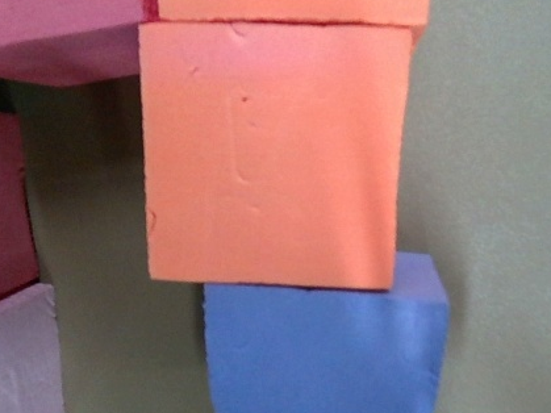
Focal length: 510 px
Prompt: Determine the physical width of the orange cube at pixel (274, 120).
1) 5.7 centimetres
2) 11.8 centimetres
3) 2.8 centimetres
Response: 1

Prompt: what depth is the light blue block at pixel (326, 374) at
1) 3.7 centimetres
2) 12.8 centimetres
3) 24.1 centimetres
4) 6.9 centimetres
Response: 2

